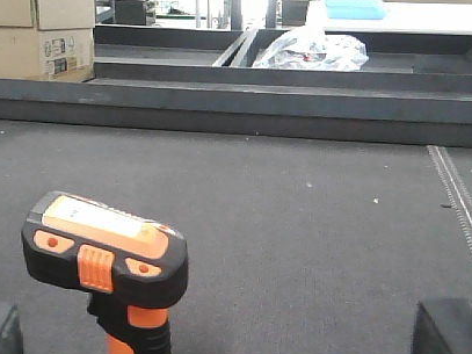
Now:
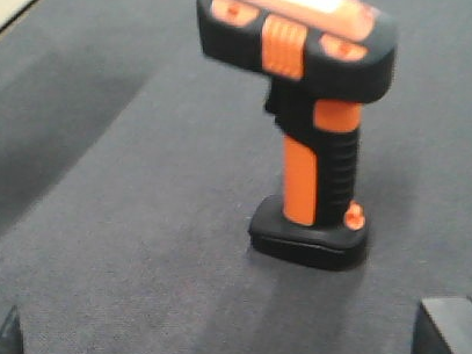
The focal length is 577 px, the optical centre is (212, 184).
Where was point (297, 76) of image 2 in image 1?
[108, 290]
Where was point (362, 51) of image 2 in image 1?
[157, 270]
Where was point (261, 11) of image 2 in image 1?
[76, 241]
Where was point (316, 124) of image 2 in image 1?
[131, 323]
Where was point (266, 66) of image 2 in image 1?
[83, 284]
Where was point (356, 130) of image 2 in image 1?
[166, 324]
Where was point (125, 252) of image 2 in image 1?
out of view
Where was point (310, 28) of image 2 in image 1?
[116, 253]
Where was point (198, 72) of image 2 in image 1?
hidden
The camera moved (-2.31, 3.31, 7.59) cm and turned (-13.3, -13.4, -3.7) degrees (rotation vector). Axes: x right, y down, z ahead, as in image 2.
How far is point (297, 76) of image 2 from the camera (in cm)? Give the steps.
Same point in image 1: (108, 290)
Lens distortion: small
Corrected for the turn = (108, 290) rotated by (13.3, 13.4, 3.7) degrees = (243, 151)
Disparity in y = 151 - 76 = 75 px
Pixels from centre = 151 - 184 = -33 px
Depth = (focal length * move down - pixels from centre * move ahead) / disparity = (577 * 3.31 - (-33) * 7.59) / 75 = (1909.87 - (-250.47)) / 75 = 2160.34 / 75 = 28.8 cm
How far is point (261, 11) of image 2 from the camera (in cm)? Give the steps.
Same point in image 1: (76, 241)
Lens distortion: small
Corrected for the turn = (76, 241) rotated by (13.3, 13.4, 3.7) degrees = (215, 102)
Disparity in y = 102 - 11 = 91 px
Pixels from centre = 102 - 184 = -82 px
Depth = (focal length * move down - pixels from centre * move ahead) / disparity = (577 * 3.31 - (-82) * 7.59) / 91 = (1909.87 - (-622.38)) / 91 = 2532.25 / 91 = 27.8 cm
